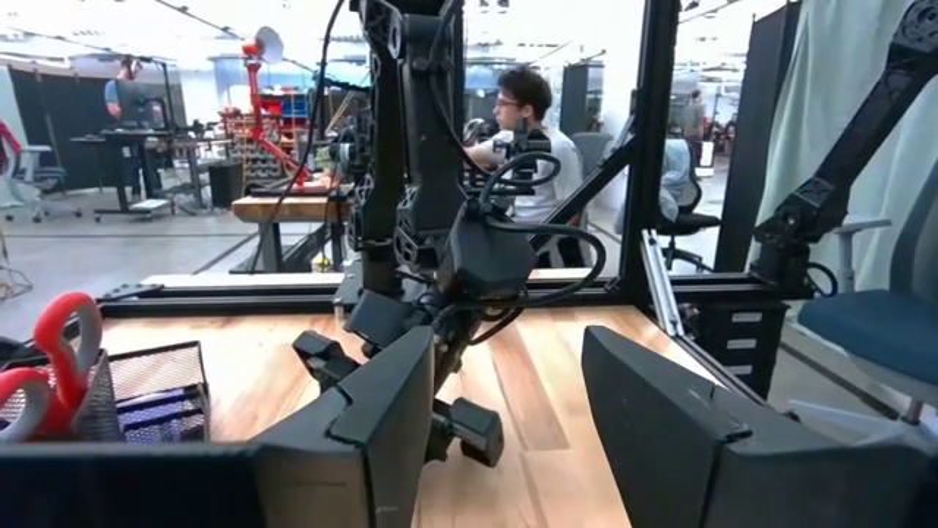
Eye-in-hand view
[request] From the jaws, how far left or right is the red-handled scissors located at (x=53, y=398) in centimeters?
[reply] 22.2cm to the left
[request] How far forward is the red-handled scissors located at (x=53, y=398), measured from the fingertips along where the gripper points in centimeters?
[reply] around 10.4cm
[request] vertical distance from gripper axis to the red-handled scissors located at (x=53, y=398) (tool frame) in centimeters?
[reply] 8.8cm down
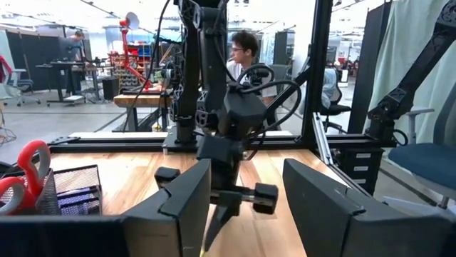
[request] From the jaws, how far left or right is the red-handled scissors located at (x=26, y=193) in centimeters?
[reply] 22.2cm to the left
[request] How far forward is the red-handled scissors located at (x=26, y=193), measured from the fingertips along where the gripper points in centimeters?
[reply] around 10.3cm
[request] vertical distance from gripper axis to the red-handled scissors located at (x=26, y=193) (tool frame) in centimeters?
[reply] 8.7cm down
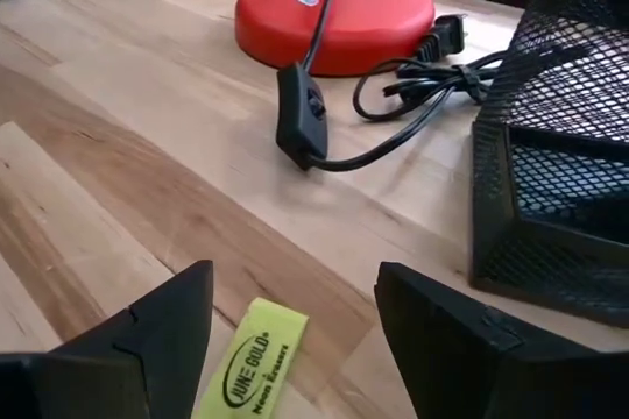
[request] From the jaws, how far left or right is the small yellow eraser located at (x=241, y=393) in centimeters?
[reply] 1.8cm to the left
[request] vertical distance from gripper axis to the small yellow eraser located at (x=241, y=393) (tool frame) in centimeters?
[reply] 4.1cm down
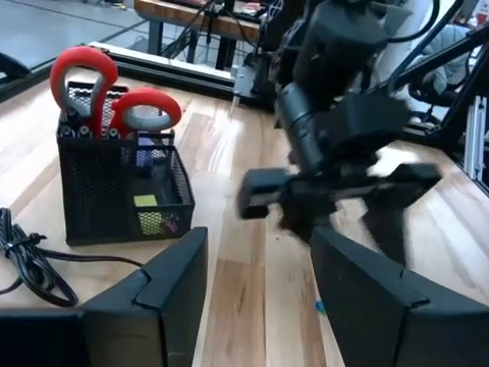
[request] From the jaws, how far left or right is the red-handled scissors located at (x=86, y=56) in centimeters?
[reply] 9.5cm to the left
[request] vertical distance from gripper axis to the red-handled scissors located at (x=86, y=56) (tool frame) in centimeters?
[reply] 6.1cm up
